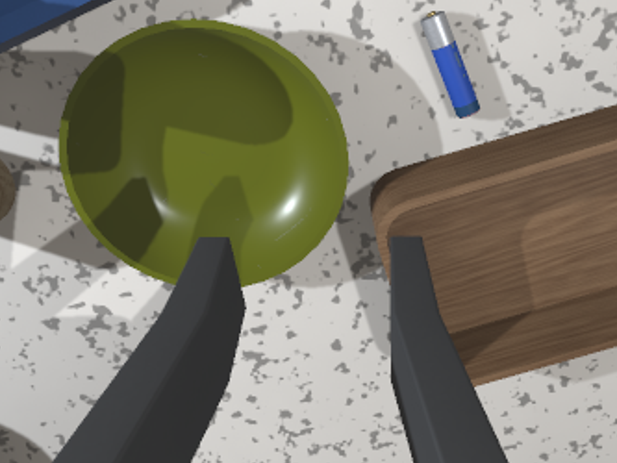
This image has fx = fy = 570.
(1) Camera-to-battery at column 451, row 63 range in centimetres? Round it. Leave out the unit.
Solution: 22
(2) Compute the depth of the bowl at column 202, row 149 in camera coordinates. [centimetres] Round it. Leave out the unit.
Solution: 24
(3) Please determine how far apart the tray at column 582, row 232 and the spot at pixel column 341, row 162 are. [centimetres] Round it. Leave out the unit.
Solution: 12
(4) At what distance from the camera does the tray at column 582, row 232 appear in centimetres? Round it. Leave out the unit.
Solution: 26
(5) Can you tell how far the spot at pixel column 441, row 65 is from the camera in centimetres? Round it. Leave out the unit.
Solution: 22
